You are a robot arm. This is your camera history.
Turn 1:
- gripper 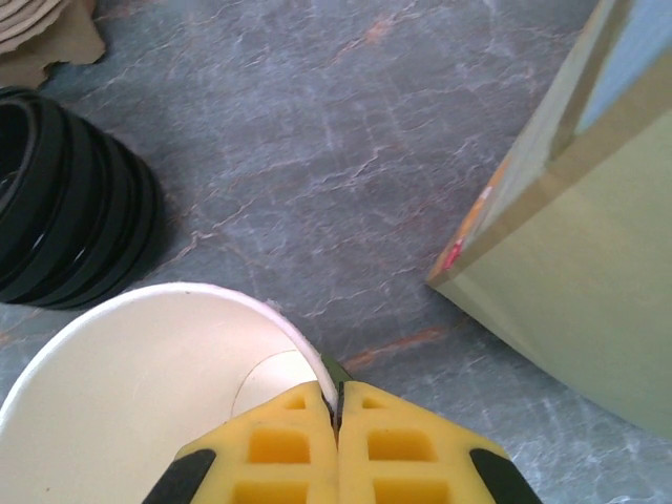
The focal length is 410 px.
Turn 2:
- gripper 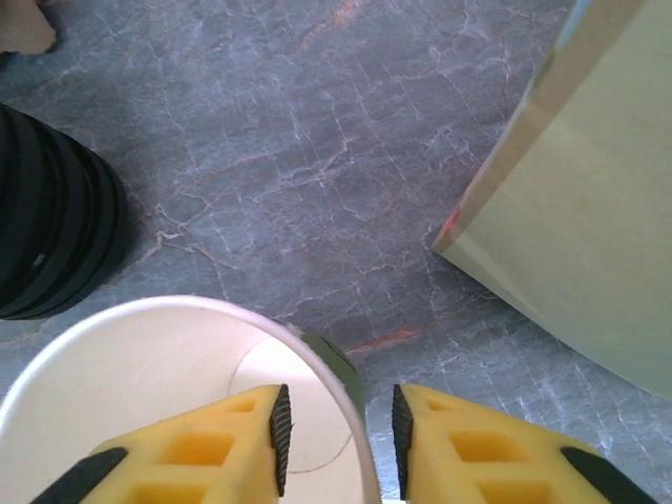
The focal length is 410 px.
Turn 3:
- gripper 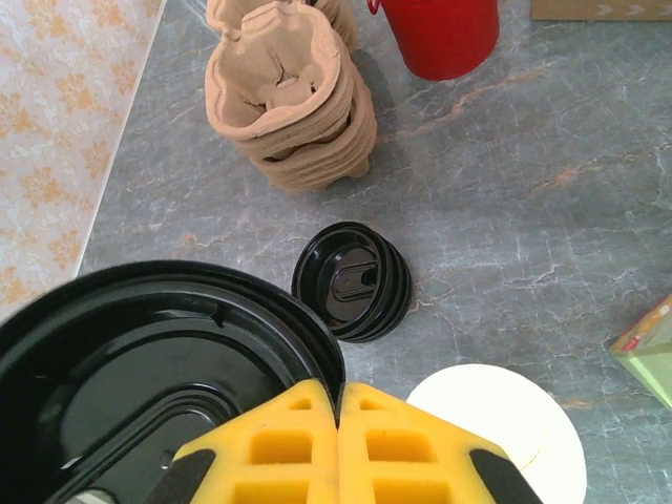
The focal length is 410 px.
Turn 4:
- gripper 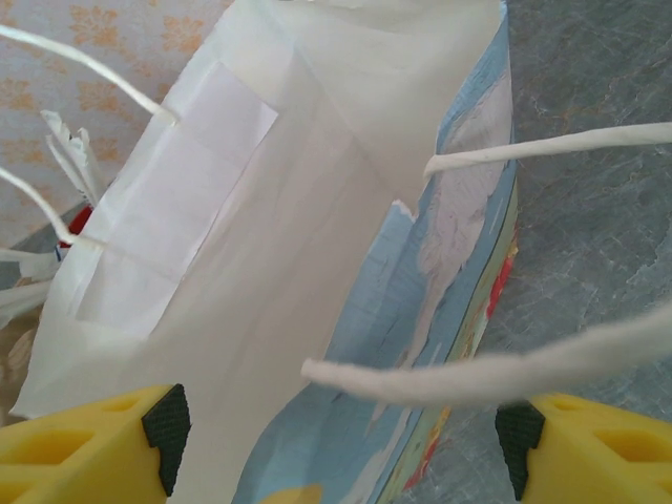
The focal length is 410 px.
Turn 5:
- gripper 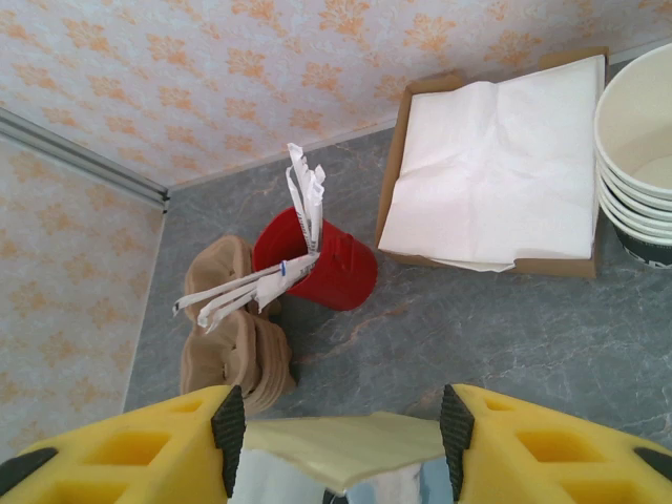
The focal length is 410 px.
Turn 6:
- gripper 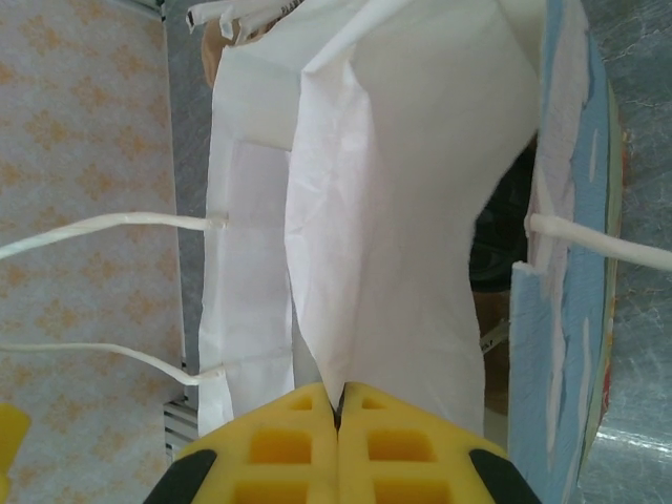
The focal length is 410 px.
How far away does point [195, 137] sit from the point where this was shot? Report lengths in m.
0.636 meters.
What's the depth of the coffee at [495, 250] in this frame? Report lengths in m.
0.223 meters.
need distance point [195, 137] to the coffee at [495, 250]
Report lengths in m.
0.544 meters.
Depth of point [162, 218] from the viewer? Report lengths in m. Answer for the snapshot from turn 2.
0.212 meters.
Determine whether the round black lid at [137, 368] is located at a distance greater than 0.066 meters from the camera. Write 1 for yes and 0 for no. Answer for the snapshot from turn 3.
1
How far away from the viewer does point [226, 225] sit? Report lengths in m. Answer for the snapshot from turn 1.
0.218 meters.
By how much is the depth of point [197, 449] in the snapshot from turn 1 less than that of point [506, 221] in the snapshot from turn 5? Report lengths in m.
0.320 meters.
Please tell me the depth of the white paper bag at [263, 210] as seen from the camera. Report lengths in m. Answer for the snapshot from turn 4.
0.225 meters.
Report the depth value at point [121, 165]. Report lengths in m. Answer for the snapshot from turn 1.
0.180 meters.
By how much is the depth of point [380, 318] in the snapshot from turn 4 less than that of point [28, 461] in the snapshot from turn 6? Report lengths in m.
0.449 meters.
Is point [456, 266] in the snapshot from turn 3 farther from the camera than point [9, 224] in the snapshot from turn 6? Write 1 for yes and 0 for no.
0
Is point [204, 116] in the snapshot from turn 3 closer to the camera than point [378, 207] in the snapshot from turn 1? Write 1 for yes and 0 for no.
0
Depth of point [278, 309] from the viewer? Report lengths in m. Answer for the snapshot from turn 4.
0.247 meters.
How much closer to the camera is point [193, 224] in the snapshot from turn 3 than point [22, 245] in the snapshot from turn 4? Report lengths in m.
0.204 meters.
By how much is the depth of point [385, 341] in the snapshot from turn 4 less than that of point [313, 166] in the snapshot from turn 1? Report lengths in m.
0.077 meters.
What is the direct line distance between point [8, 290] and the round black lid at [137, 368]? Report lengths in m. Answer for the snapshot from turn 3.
0.560 meters.
